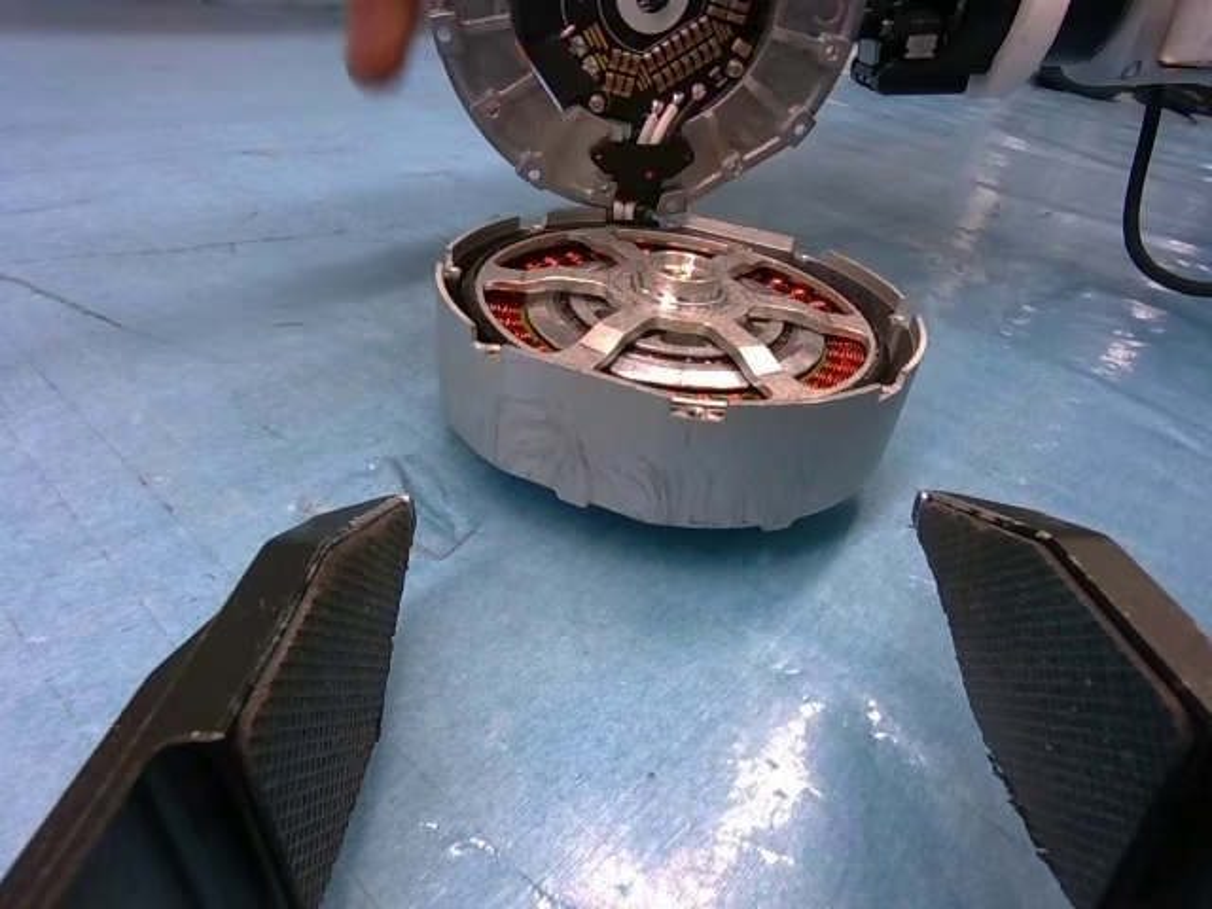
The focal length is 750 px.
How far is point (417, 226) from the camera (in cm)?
23.3
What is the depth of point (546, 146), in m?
0.162
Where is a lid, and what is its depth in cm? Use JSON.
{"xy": [629, 105], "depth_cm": 16.1}
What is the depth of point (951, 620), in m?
0.098
